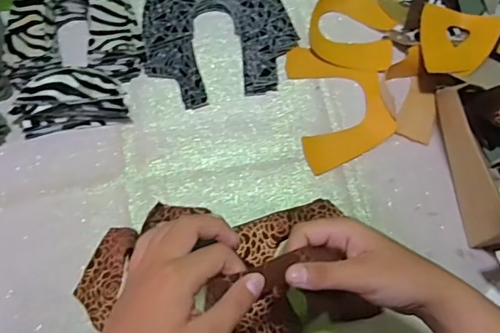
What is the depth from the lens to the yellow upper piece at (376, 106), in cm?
65.9
